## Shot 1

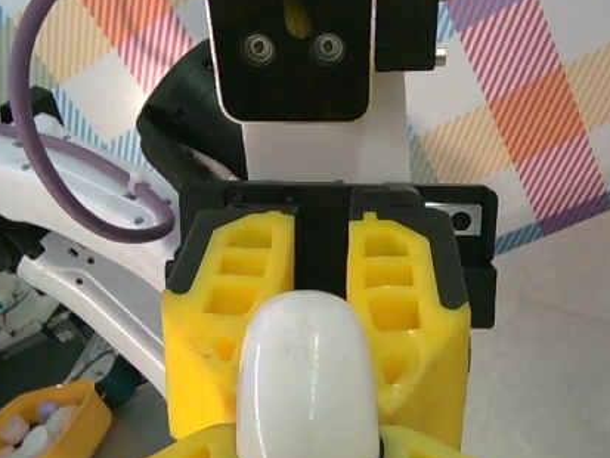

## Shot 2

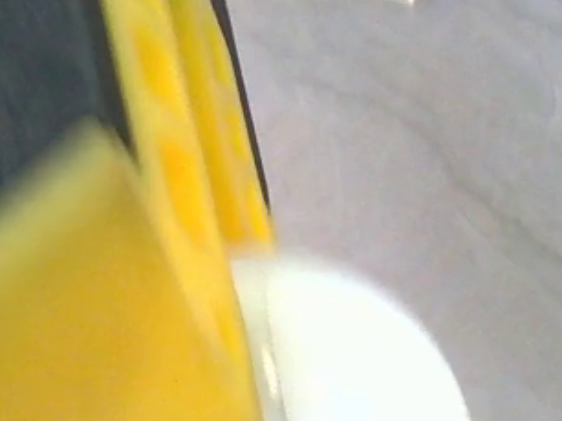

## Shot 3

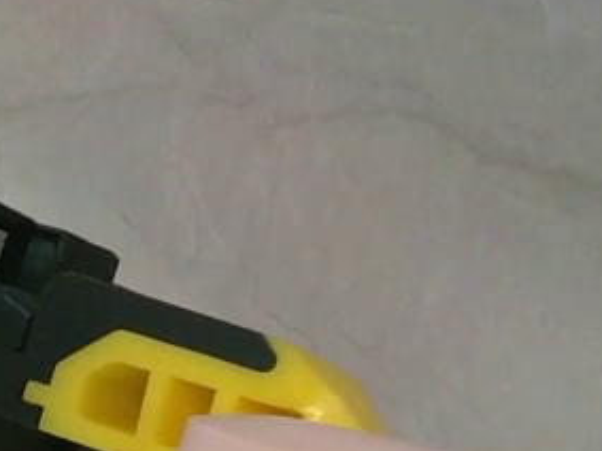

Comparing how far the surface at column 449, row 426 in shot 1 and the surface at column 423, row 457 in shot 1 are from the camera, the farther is the surface at column 449, row 426 in shot 1.
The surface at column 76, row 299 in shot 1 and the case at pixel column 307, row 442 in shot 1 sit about 40.7 cm from each other.
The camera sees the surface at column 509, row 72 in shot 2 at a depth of 43.1 cm.
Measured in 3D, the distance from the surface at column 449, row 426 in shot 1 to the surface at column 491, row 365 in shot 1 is 48.4 cm.
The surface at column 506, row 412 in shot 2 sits 31.9 cm from the camera.
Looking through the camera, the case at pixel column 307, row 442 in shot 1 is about 7.2 cm away.
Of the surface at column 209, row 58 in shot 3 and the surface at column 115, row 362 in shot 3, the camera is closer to the surface at column 115, row 362 in shot 3.
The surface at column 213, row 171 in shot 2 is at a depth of 9.6 cm.
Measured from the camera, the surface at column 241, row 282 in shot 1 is 12.5 cm away.
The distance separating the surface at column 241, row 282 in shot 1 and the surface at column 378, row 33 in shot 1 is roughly 7.7 cm.
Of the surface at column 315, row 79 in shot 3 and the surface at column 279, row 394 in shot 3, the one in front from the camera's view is the surface at column 279, row 394 in shot 3.
